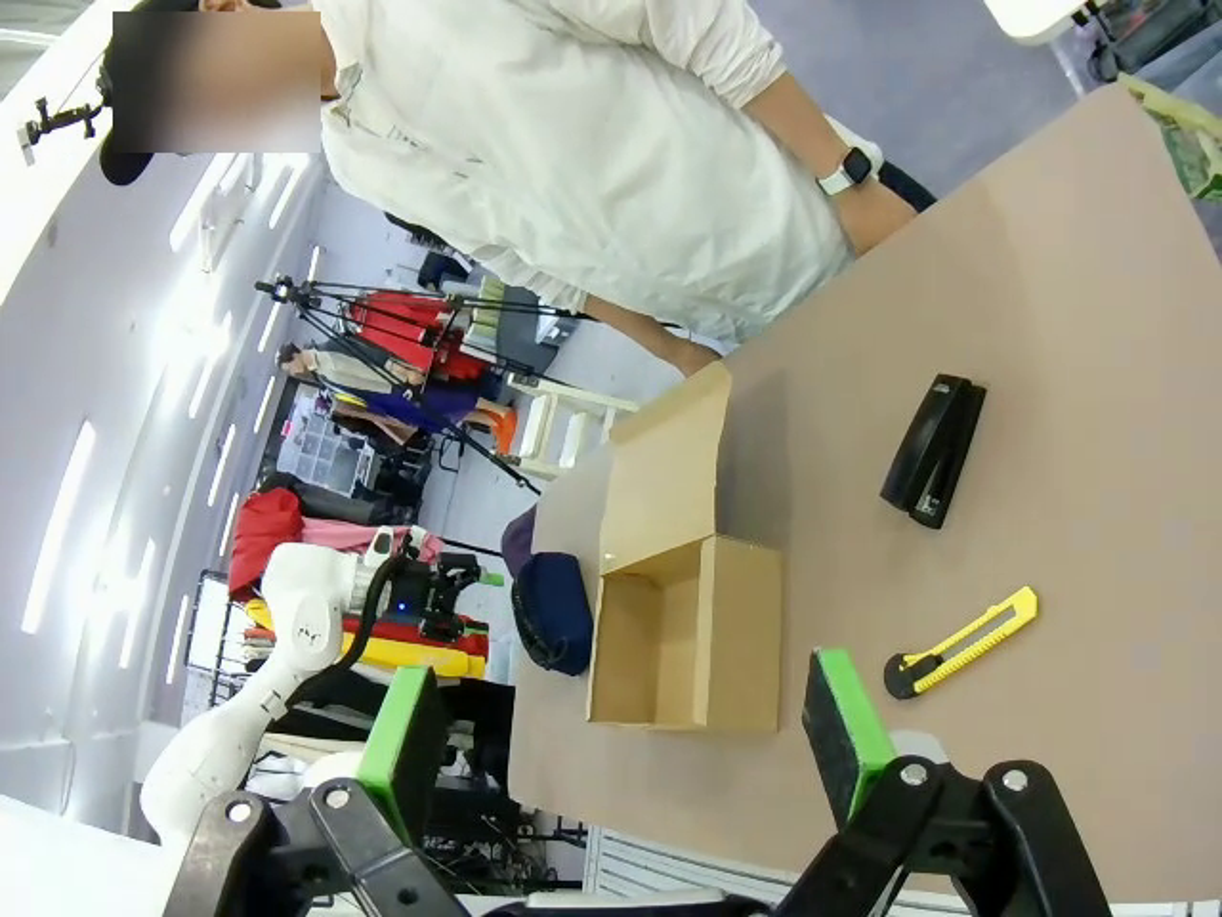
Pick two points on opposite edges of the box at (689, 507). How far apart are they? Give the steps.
Actual size: about 40.0 cm
Opposite edges: (681, 728), (694, 377)
Size in the image = sqrt((694 - 681)^2 + (728 - 377)^2) = 351 px
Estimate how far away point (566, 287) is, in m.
0.874
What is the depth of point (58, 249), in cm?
213.3
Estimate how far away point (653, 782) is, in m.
0.769
